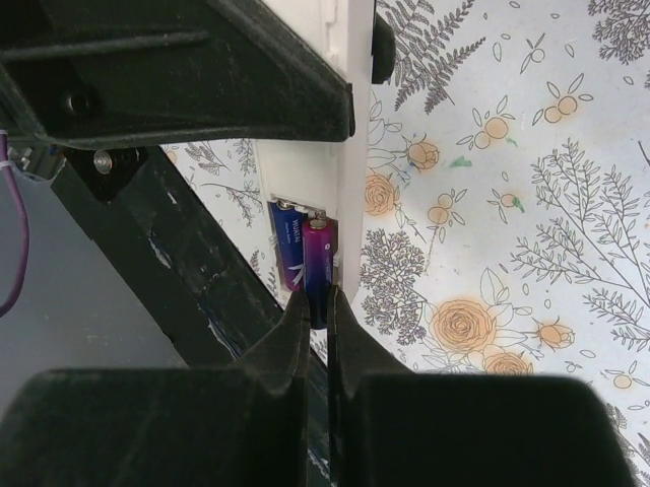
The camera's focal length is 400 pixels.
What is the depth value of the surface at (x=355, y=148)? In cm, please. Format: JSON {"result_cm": 10.9}
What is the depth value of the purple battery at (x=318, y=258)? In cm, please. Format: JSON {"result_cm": 12.9}
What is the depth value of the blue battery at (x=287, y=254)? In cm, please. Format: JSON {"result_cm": 13.6}
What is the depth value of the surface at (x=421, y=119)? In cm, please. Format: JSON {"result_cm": 24.2}
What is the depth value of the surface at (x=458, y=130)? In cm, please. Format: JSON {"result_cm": 23.7}
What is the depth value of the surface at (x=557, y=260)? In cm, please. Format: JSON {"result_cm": 23.7}
